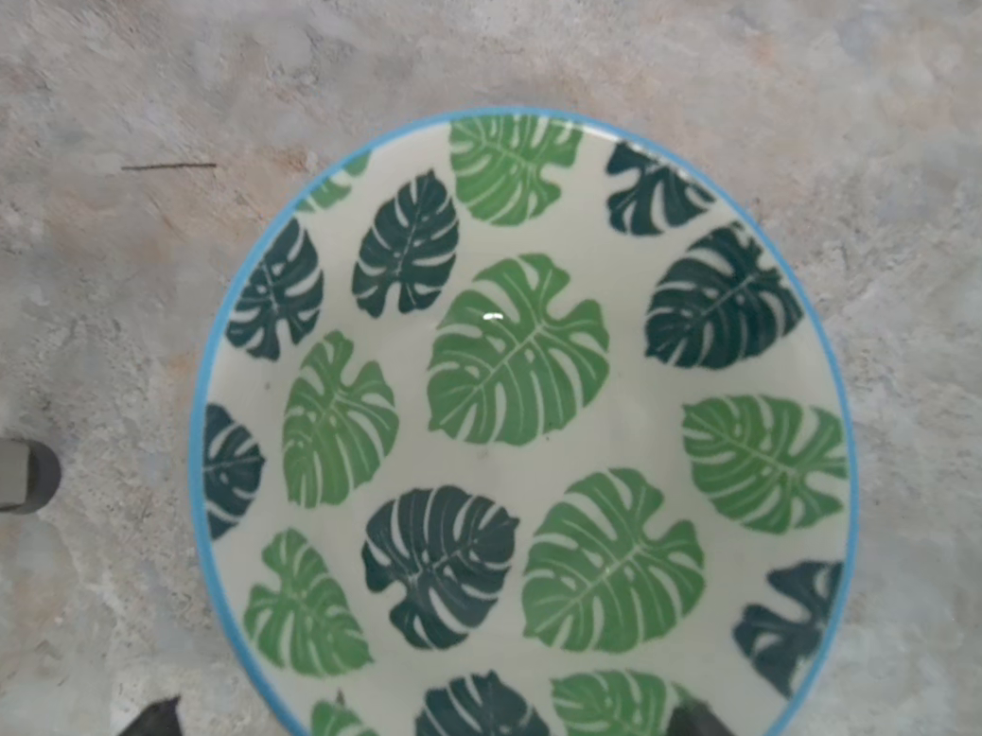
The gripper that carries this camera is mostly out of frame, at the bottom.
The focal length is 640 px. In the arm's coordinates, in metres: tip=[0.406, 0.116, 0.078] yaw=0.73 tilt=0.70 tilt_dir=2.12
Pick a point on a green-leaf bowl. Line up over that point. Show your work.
Green-leaf bowl: at (526, 464)
Spot straight below the gripper: (399, 698)
Gap right in the picture ≈ 0.035 m
Gap up in the picture ≈ 0.042 m
Picture right, in the arm's axes = (cos(yaw), sin(yaw)) = (cos(0.73), sin(0.73)) = (0.745, 0.667)
Picture up, in the arm's axes = (-sin(yaw), cos(yaw)) = (-0.667, 0.745)
Move = gap right × picture right + gap up × picture up = 0.035 × (0.745, 0.667) + 0.042 × (-0.667, 0.745) = (-0.002, 0.055) m
Target = tip + move = (0.406, 0.116) + (-0.002, 0.055) = (0.404, 0.171) m
Distance to move = √((-0.002)² + 0.055²) = 0.055 m
Lined up before moving (within 0.02 m)? 0.055 ≥ 0.02, so no
